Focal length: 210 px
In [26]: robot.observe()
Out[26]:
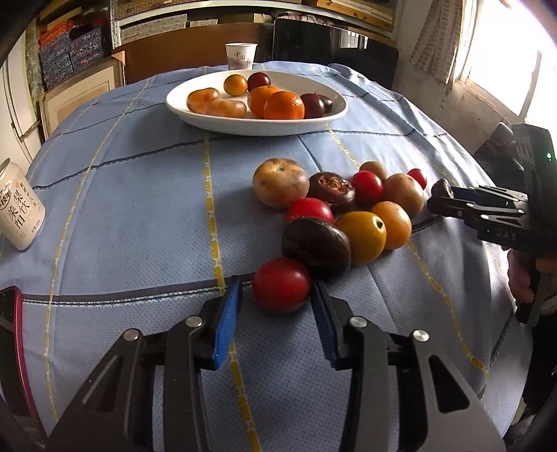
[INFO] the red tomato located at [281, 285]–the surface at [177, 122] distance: 26.0 centimetres
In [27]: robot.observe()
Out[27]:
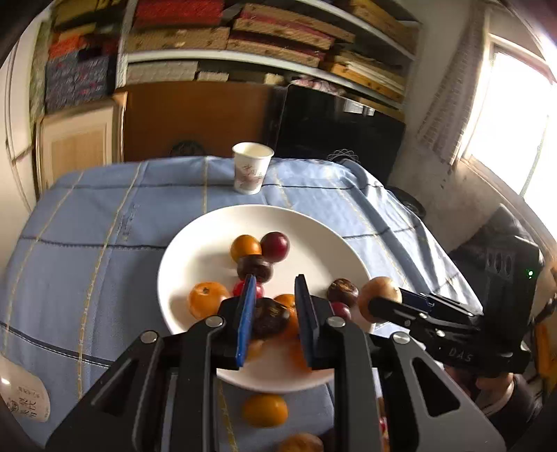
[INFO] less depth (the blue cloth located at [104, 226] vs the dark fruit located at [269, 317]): the dark fruit
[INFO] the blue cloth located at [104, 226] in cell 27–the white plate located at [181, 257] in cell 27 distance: 16.9 centimetres
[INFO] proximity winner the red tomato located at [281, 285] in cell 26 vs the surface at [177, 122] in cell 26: the red tomato located at [281, 285] in cell 26
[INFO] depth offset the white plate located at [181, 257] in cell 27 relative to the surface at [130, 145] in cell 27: -66.5 centimetres
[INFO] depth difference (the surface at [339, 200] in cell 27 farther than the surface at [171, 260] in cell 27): 25.0 centimetres
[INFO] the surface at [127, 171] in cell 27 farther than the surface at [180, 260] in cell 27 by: 14.7 centimetres
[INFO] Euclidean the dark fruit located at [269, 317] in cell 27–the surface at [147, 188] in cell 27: 34.1 centimetres
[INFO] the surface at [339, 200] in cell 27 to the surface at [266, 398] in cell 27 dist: 41.9 centimetres
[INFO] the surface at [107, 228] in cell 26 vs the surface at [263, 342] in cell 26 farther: the surface at [107, 228] in cell 26
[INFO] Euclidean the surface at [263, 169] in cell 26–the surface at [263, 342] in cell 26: 11.6 centimetres
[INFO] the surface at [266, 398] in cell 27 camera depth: 14.0 centimetres
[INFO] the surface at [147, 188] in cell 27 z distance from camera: 35.3 centimetres
